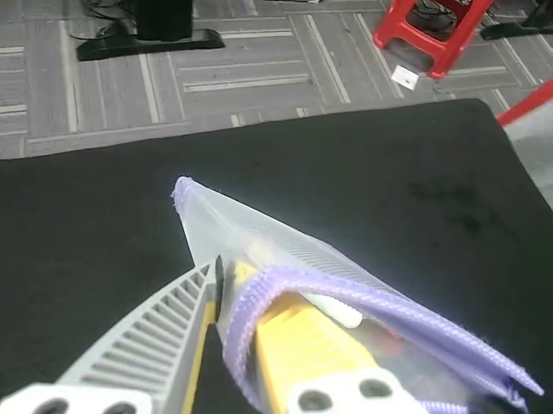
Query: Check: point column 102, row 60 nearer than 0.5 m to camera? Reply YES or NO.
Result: NO
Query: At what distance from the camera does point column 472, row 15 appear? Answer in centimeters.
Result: 115.4
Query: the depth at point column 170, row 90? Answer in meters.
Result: 1.130
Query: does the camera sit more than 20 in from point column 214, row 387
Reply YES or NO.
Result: NO
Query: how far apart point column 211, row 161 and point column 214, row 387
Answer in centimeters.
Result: 20.2
